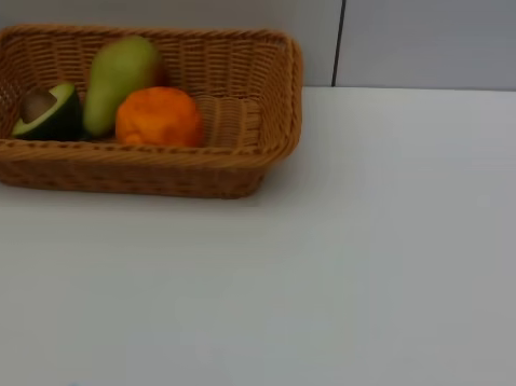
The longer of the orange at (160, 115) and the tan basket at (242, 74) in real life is the tan basket.
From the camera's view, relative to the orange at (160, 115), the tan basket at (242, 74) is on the right.
